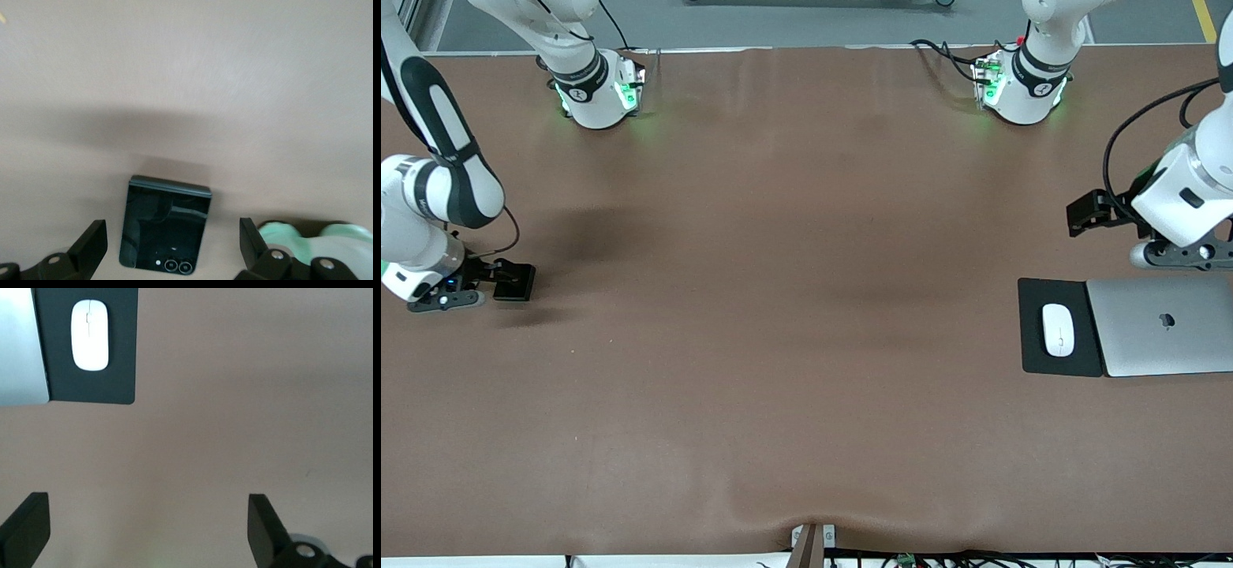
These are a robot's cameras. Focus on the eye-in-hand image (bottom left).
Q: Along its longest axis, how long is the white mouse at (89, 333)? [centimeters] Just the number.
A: 11
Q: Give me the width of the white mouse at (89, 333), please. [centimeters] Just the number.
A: 6
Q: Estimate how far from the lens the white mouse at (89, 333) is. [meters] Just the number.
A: 0.54
